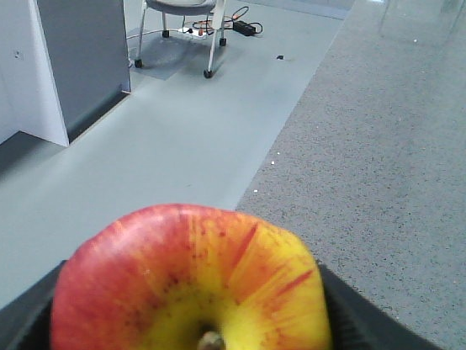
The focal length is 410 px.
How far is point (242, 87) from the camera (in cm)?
264.1
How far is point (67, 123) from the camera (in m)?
2.102
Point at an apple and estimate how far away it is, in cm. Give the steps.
Position in the image: (190, 303)
Endpoints: (53, 304), (325, 304)
Apparent size = 325 - 53 = 272 px
Actual size: about 5.9 cm
Depth = focal length * actual size / apparent size = 410 * 5.9 / 272 = 8.9 cm
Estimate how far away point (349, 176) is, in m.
0.742
